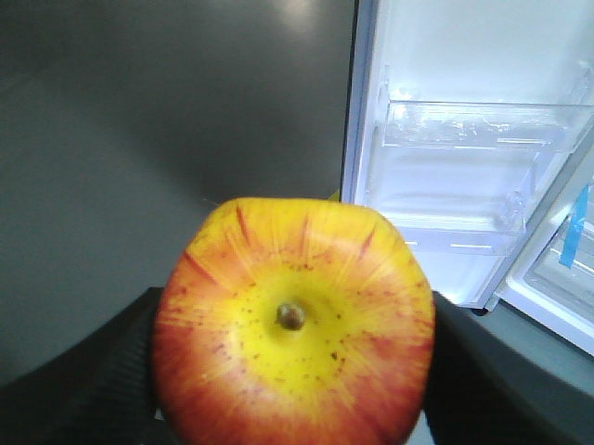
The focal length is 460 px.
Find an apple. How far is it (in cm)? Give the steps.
Position in the image: (295, 319)
Endpoints: (155, 321), (433, 321)
Apparent size = 433 - 155 = 278 px
True size ~ 6.1 cm
Depth = focal length * true size / apparent size = 460 * 6.1 / 278 = 10.1 cm
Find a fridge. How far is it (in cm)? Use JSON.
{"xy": [469, 134], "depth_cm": 64.2}
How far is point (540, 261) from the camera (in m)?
1.095
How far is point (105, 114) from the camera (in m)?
1.798
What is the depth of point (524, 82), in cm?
64.9
